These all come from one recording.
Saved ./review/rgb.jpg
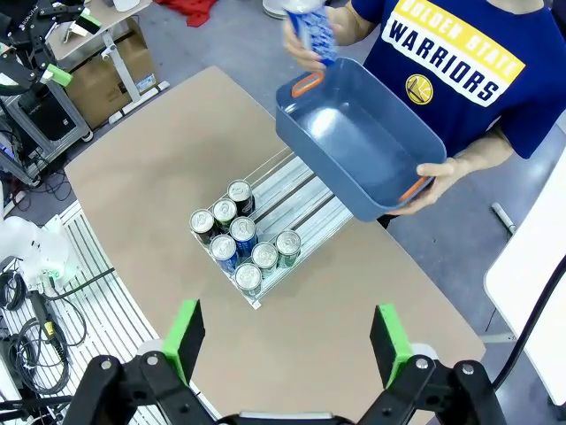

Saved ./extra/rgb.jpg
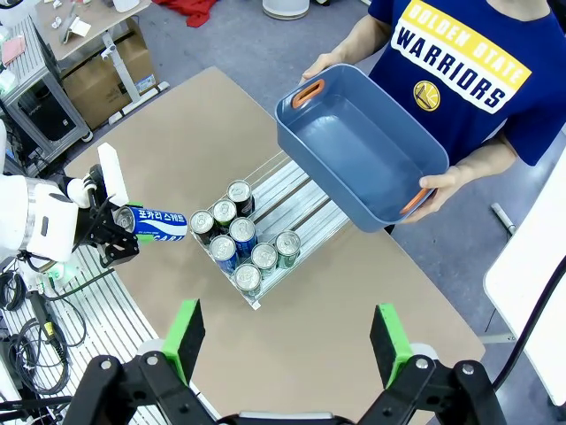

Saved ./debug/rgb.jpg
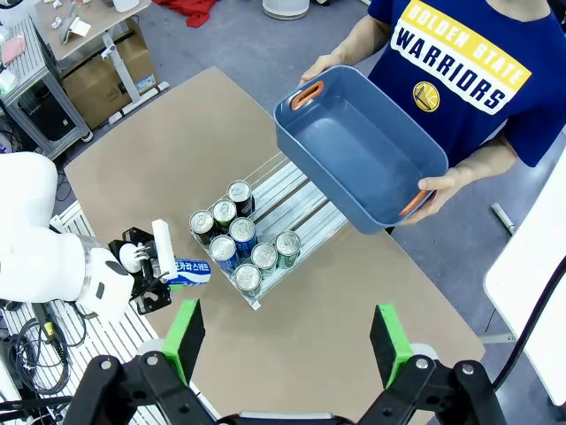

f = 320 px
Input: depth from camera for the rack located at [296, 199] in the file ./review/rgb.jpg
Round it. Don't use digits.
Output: Eighty centimetres.
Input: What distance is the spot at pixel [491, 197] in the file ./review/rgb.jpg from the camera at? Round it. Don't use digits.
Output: One hundred eighty-one centimetres.
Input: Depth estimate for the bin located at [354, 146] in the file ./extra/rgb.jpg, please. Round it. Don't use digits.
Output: Sixty-two centimetres.
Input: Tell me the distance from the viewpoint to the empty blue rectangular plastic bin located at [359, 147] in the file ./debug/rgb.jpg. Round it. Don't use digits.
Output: Sixty-two centimetres.
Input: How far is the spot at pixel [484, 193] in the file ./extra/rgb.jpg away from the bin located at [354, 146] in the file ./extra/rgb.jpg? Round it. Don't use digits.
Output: One hundred seventy-one centimetres.
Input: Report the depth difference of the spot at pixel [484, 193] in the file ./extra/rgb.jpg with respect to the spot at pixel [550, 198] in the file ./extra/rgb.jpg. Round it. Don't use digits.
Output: Ninety-seven centimetres.
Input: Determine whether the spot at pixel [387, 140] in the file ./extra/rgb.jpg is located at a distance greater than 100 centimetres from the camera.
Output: No.
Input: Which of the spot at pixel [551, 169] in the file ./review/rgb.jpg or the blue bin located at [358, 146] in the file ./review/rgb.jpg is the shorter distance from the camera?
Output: The blue bin located at [358, 146] in the file ./review/rgb.jpg.
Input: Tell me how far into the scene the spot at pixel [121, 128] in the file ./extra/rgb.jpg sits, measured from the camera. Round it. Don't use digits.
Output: Eighty-seven centimetres.
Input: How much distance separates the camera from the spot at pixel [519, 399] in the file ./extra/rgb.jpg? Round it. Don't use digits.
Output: One hundred thirty-nine centimetres.
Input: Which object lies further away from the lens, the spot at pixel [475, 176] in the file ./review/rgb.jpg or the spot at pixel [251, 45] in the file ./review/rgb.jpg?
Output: The spot at pixel [251, 45] in the file ./review/rgb.jpg.
